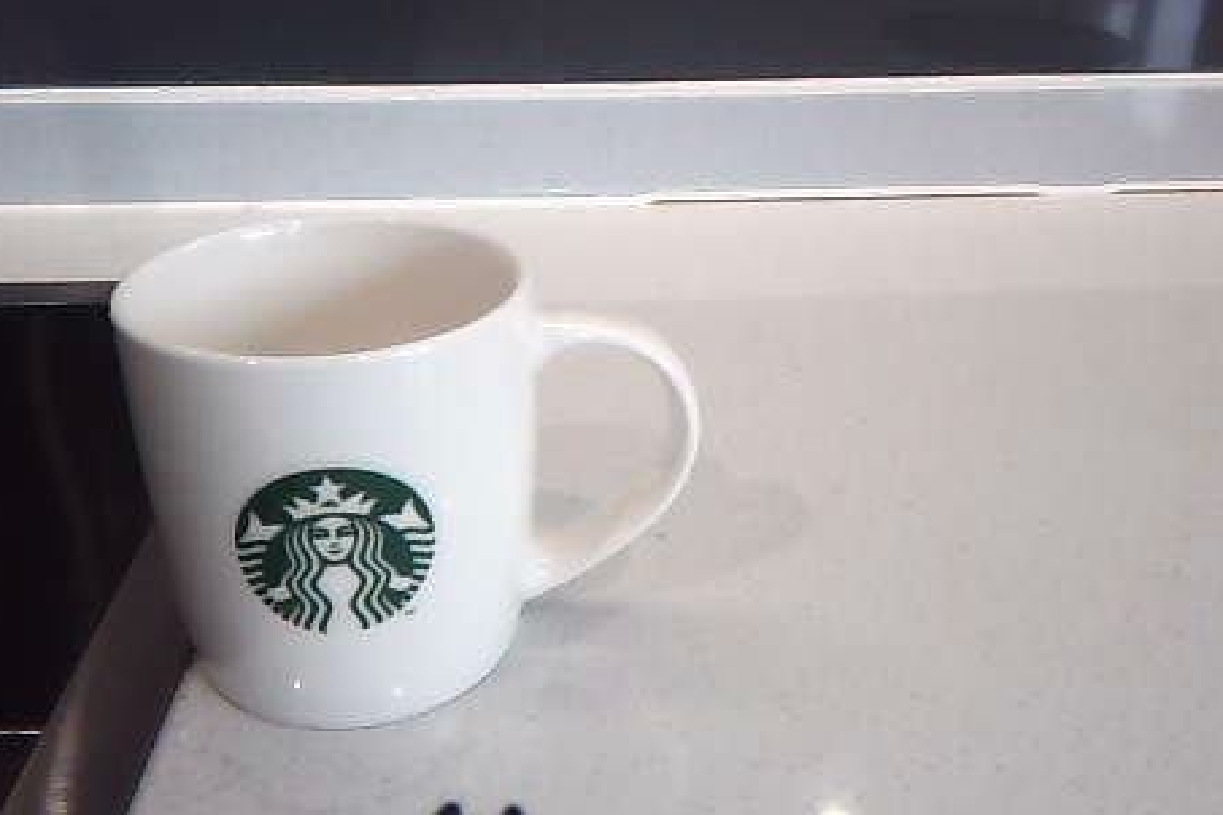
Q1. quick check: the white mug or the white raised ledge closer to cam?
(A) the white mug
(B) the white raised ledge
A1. (A)

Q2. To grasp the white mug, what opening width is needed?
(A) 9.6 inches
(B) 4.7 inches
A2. (B)

